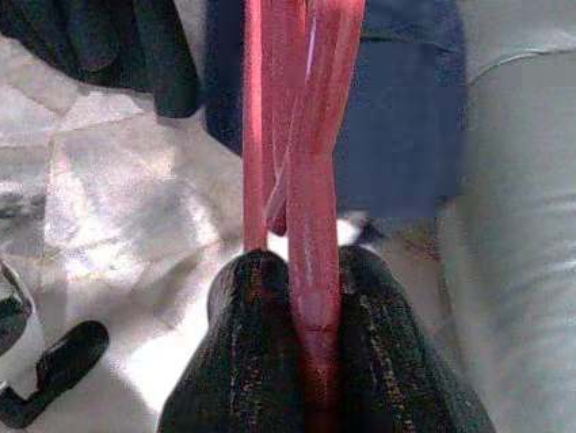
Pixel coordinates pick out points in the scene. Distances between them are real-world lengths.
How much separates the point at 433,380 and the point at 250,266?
30 mm

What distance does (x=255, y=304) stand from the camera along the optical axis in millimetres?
71

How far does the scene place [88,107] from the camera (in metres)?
1.009

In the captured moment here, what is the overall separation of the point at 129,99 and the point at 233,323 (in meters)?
1.018

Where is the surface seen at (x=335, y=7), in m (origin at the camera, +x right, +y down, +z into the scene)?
(0.005, -0.024, 0.065)

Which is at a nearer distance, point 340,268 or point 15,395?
point 340,268

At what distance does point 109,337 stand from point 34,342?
0.182 metres

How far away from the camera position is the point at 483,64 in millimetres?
555

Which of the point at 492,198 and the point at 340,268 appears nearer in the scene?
the point at 340,268

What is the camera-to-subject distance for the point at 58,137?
97.7 cm

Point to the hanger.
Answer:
[305, 117]

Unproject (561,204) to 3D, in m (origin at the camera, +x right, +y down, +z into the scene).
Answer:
(0.224, -0.010, 0.460)

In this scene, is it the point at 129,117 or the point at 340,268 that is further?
the point at 129,117

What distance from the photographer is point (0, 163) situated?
952mm

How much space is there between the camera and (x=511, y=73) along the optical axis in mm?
535

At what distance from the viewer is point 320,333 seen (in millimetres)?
70

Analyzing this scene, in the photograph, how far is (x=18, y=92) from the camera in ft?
3.388

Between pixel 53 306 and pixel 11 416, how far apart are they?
0.566ft
